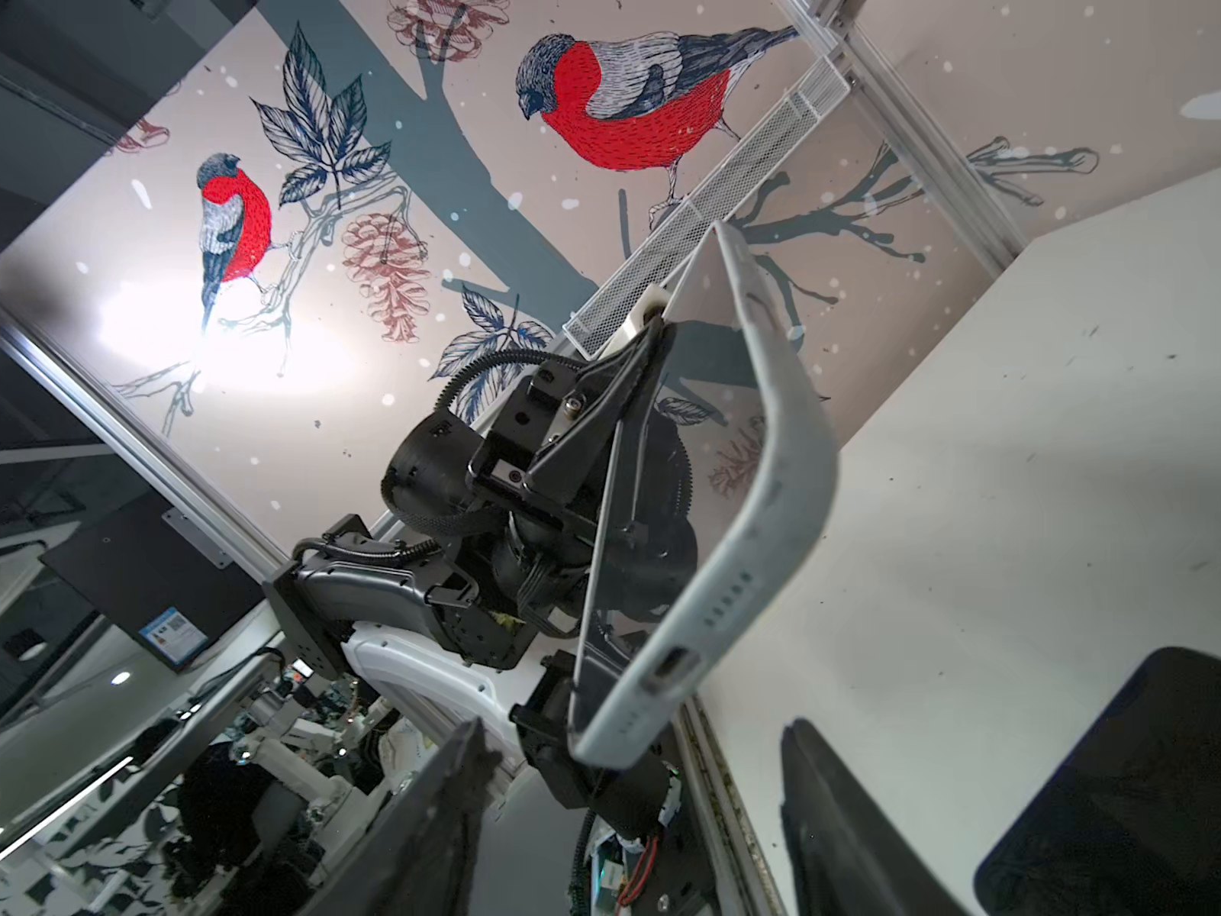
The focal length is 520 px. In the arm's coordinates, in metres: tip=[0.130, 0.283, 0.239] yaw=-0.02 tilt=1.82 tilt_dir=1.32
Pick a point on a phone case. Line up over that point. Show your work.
Phone case: pixel (779, 483)
Where the gripper would land: (627, 744)
Gap right in the image ≈ 0.047 m
Gap up in the image ≈ -0.024 m (measured parallel to the ground, though from here the point appears above the landing spot)
Image right, in the arm's axes = (cos(yaw), sin(yaw)) = (cos(-0.02), sin(-0.02)) = (1.000, -0.020)
Image up, in the arm's axes = (-sin(yaw), cos(yaw)) = (0.020, 1.000)
Move = gap right × image right + gap up × image up = 0.047 × (1.000, -0.020) + (-0.024) × (0.020, 1.000) = (0.047, -0.025) m
New position = tip + move = (0.130, 0.283) + (0.047, -0.025) = (0.177, 0.258) m
Distance to move = √(0.047² + (-0.025)²) = 0.053 m
Lined up already (within 0.02 m)? 0.053 ≥ 0.02, so no
